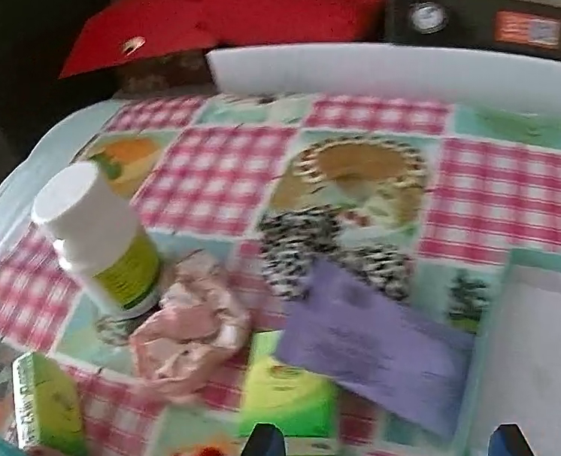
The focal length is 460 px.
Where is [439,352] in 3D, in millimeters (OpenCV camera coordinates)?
(73, 57, 197)

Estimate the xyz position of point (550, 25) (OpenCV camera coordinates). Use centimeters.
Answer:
(22.8, -19.9, 34.1)

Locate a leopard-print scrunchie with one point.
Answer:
[310,244]

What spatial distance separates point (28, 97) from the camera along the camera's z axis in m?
0.676

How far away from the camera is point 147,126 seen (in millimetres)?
466

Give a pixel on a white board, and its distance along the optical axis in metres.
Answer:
(401,75), 0.420 metres

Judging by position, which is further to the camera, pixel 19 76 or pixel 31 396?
pixel 19 76

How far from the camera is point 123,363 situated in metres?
0.277

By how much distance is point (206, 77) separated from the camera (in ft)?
2.213

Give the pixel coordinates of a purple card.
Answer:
[378, 357]

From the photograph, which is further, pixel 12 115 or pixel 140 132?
pixel 12 115

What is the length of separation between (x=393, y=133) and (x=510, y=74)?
13.5cm

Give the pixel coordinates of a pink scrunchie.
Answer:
[190,335]

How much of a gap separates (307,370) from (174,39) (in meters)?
0.481

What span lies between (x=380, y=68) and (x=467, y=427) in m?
0.352

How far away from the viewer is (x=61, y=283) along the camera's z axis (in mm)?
342

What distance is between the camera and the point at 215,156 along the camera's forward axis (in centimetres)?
39.3

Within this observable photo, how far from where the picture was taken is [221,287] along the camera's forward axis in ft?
0.866

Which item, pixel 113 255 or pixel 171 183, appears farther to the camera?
pixel 171 183

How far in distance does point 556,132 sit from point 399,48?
165 millimetres

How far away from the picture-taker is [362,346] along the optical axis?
0.204 metres
